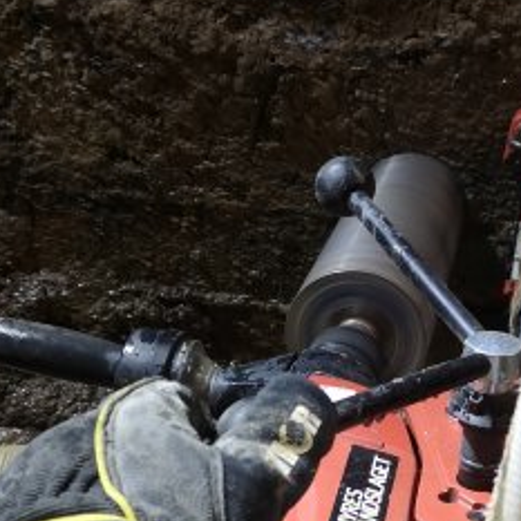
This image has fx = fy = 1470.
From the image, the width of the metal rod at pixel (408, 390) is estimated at 1.7 cm.
